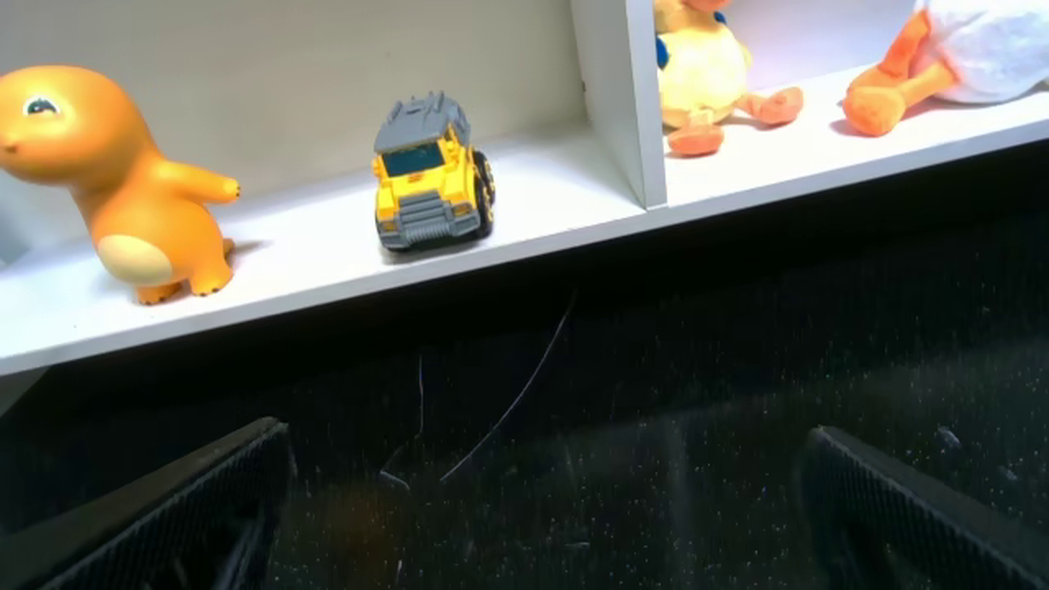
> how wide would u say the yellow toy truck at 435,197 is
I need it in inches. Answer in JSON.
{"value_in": 2.7}
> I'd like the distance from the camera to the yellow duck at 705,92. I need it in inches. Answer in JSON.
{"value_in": 13.3}
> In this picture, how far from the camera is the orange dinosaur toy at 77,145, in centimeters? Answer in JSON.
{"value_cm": 26.5}
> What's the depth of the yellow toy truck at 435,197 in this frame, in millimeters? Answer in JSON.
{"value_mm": 281}
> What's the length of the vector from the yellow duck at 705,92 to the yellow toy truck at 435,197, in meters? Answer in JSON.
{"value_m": 0.190}
